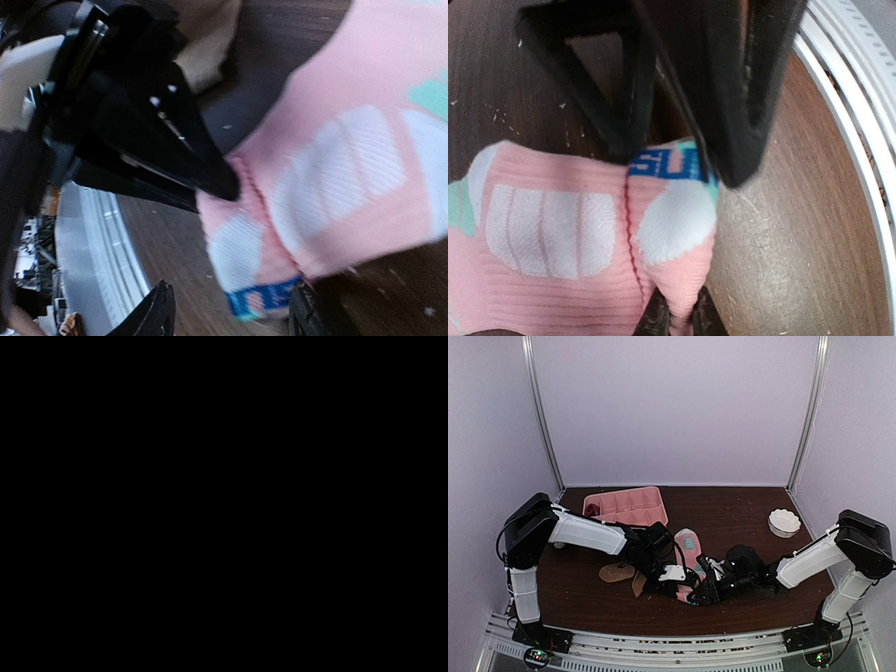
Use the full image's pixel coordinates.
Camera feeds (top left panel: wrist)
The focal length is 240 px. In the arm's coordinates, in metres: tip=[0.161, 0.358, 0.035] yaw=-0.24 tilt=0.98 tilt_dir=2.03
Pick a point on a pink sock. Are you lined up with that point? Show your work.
Pink sock: at (336, 189)
Going straight down, the gripper lands at: (237, 291)
Error right in the image ≈ 0.044 m
Error up in the image ≈ 0.041 m
Image right, in the arm's axes = (cos(yaw), sin(yaw)) = (cos(-0.24), sin(-0.24)) = (0.971, -0.238)
Image up, in the arm's axes = (-sin(yaw), cos(yaw)) = (0.238, 0.971)
Move = error right × image right + error up × image up = 0.044 × (0.971, -0.238) + 0.041 × (0.238, 0.971) = (0.052, 0.029) m
Target = tip + move = (0.161, 0.358) + (0.052, 0.029) = (0.213, 0.387) m
Distance to move = √(0.052² + 0.029²) = 0.060 m
Lined up (within 0.02 m)? 0.060 ≥ 0.02, so no
